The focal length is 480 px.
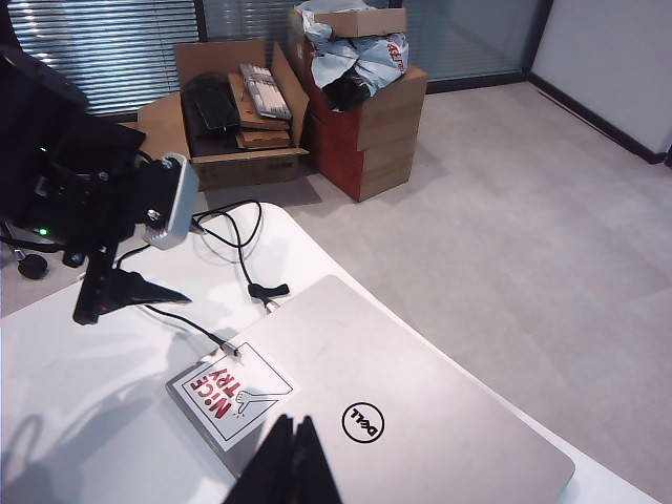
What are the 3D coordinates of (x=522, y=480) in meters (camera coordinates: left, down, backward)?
(-0.157, 0.200, -0.418)

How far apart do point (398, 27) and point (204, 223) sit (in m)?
1.17

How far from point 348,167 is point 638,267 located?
42.75 inches

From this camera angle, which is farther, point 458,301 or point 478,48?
point 478,48

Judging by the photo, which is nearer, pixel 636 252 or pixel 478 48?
pixel 636 252

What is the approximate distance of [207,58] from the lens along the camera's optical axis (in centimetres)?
210.0

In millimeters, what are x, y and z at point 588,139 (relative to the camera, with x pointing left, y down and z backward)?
(-1195, -540, -2329)

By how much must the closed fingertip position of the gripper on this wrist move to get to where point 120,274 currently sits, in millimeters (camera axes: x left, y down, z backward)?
(170, -18, -291)

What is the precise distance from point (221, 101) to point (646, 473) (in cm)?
187.5

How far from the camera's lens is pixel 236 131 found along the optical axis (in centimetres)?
188.6

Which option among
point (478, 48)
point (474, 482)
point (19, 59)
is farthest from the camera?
point (478, 48)

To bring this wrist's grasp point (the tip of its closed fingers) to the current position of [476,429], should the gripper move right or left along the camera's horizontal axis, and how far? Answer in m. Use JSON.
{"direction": "right", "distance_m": 0.134}

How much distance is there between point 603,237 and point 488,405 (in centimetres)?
155.8

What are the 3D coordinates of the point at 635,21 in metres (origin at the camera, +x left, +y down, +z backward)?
(-1.312, -1.022, -2.130)

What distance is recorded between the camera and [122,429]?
1.463 feet

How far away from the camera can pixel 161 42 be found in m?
2.02

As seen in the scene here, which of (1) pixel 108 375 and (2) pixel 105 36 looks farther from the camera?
(2) pixel 105 36

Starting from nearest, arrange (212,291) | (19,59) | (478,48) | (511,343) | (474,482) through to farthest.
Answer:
(19,59) < (474,482) < (212,291) < (511,343) < (478,48)

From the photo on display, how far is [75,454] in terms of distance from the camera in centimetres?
42.7

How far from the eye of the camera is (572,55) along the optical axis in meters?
2.50

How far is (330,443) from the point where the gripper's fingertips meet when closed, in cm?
36.4

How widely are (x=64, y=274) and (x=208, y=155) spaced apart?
24.65 inches

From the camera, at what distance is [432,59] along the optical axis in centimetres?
252.5

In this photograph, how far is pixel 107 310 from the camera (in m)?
0.39

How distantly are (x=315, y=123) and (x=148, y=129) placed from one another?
2.298 feet

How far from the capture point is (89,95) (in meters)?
2.03

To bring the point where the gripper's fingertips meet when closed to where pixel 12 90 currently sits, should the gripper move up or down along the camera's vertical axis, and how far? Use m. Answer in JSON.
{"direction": "up", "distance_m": 0.140}
